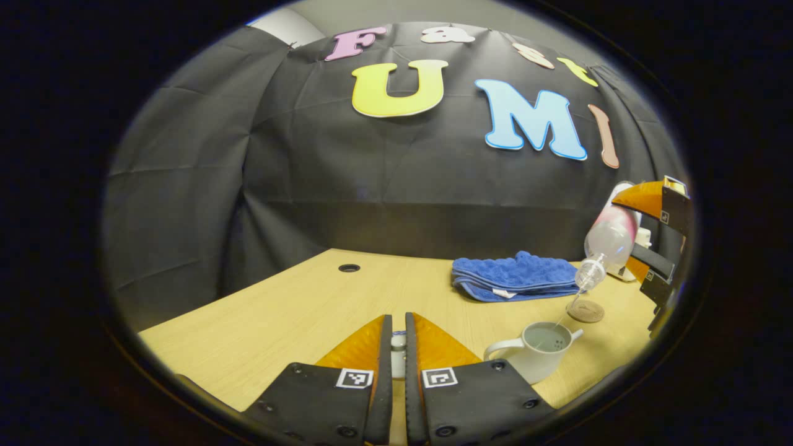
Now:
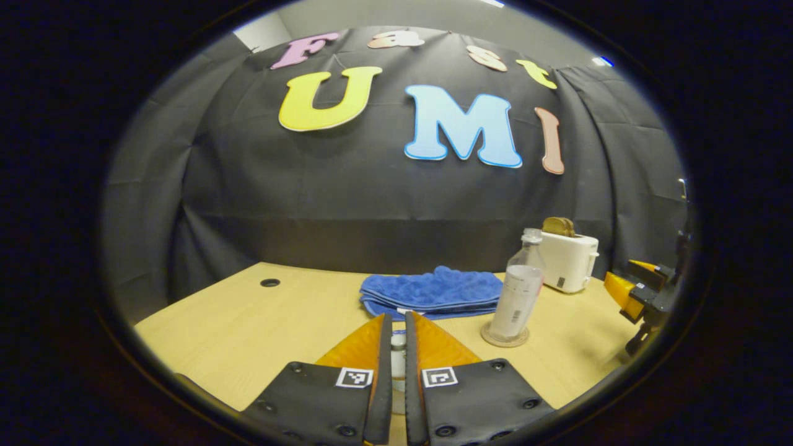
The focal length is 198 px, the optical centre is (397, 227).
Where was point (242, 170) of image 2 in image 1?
[316, 155]
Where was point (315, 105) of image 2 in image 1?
[389, 93]
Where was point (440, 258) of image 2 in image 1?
[519, 244]
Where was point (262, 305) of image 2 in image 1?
[348, 289]
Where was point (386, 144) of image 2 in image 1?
[465, 132]
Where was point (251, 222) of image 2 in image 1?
[327, 206]
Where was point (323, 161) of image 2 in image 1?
[407, 147]
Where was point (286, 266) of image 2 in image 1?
[361, 252]
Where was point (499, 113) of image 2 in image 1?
[561, 108]
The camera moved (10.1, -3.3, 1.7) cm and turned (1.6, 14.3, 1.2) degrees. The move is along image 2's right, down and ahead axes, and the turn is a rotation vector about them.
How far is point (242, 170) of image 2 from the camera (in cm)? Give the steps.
Match in image 1: (316, 155)
Lens distortion: too large to triangulate
Depth by eye ~ 47.1 cm
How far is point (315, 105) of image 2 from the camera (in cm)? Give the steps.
Match in image 1: (389, 93)
Lens distortion: too large to triangulate
Depth by eye ~ 47.9 cm
